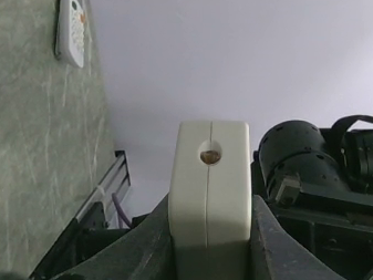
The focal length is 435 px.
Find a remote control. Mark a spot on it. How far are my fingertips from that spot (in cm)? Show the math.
Where the fingertips would meet: pixel (219, 201), depth ≈ 14.9 cm
Remote control: pixel (210, 182), depth ≈ 10.4 cm
Ahead = object depth - fingertip depth = 10.4 - 14.9 = -4.5 cm
Right of the fingertips ≈ 0.0 cm
Down from the fingertips ≈ -1.0 cm
Straight-line distance = √(ahead² + right² + down²) = √((-4.5)² + 0.0² + (-1.0)²) = 4.6 cm
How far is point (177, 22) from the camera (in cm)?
75.2
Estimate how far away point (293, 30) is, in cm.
77.1
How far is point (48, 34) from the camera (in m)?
0.526
